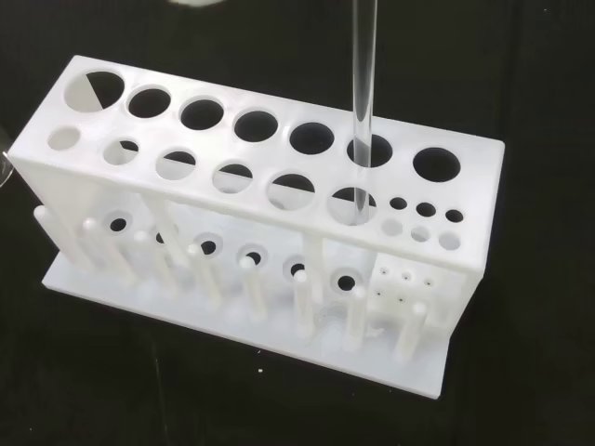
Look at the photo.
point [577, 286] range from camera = 0.33 m.
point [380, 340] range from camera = 0.30 m.
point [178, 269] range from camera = 0.32 m.
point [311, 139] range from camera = 0.38 m.
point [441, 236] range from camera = 0.24 m.
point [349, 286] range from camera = 0.33 m.
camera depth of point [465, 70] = 0.41 m.
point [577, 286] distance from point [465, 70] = 0.18 m.
